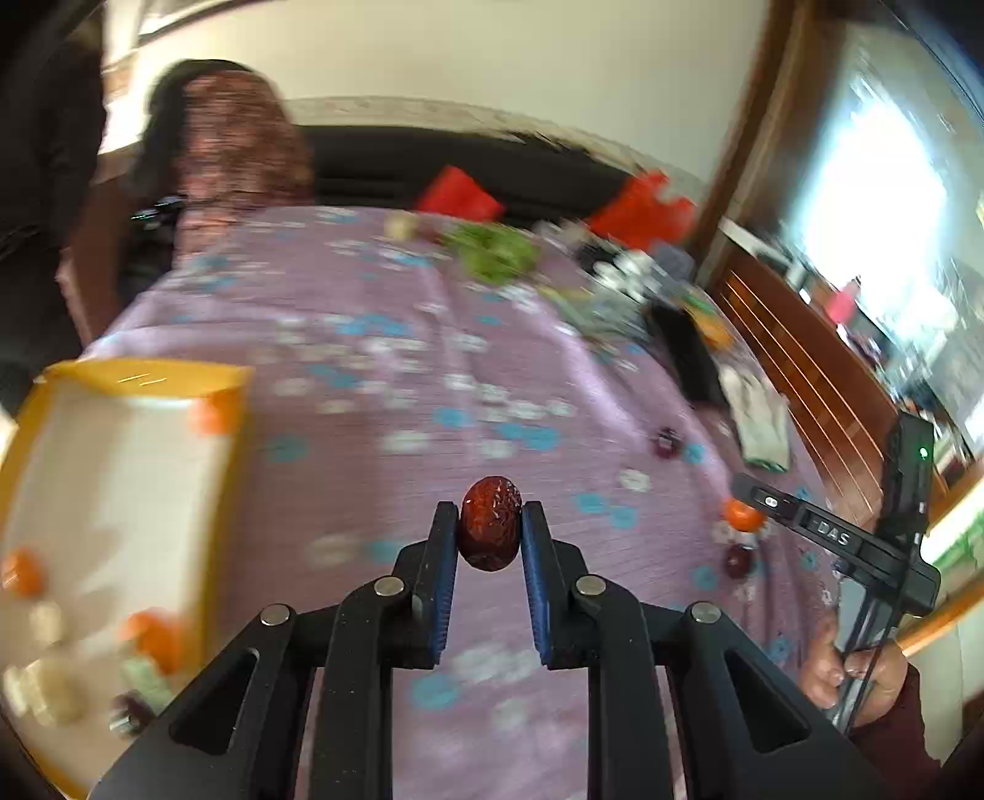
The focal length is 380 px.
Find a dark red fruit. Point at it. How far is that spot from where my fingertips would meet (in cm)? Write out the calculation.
Where the fingertips would meet: at (489, 512), depth ~ 13.1 cm
Dark red fruit: at (490, 506), depth ~ 10.8 cm
Forward = object depth - fingertip depth = 10.8 - 13.1 = -2.3 cm
Right of the fingertips ~ 0.0 cm
Down from the fingertips ~ -0.8 cm
Total distance = sqrt(forward**2 + right**2 + down**2) = sqrt((-2.3)**2 + 0.0**2 + (-0.8)**2) = 2.4 cm
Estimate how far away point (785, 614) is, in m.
0.208
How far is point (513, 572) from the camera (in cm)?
21.7
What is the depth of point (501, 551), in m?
0.103
